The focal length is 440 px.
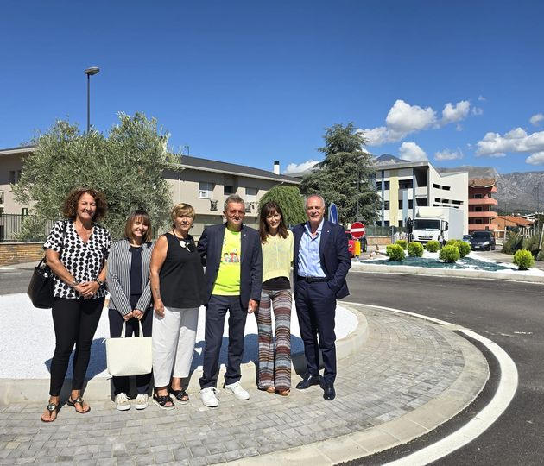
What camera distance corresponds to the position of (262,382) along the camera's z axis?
14.1 feet

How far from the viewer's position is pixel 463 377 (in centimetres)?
481

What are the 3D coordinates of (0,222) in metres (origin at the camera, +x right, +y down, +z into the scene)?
(-14.33, -0.57, 23.11)

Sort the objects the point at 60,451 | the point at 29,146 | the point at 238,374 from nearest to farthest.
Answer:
1. the point at 60,451
2. the point at 238,374
3. the point at 29,146

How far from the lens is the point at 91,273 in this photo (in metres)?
3.72

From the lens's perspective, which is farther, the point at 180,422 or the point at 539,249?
the point at 539,249

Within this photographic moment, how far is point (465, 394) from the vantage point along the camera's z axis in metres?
4.30

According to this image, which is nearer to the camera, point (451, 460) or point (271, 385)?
point (451, 460)

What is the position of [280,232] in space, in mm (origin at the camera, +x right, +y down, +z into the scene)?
(82, -4, 4379)

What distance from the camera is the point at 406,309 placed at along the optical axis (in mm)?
9406

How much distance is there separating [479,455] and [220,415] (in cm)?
199

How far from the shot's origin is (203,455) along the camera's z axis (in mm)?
3020

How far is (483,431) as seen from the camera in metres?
3.50

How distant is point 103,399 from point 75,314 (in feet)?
3.09

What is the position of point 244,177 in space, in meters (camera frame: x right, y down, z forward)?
(-2.46, -5.03, 39.53)

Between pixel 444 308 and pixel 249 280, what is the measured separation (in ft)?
22.1

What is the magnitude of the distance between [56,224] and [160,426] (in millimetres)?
1841

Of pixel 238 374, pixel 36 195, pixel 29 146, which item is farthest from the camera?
pixel 29 146

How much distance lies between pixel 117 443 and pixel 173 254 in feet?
5.00

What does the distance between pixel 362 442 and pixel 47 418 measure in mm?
2476

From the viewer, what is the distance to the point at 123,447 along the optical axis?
3098 millimetres

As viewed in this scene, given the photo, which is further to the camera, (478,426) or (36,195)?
(36,195)

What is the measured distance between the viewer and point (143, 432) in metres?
3.33
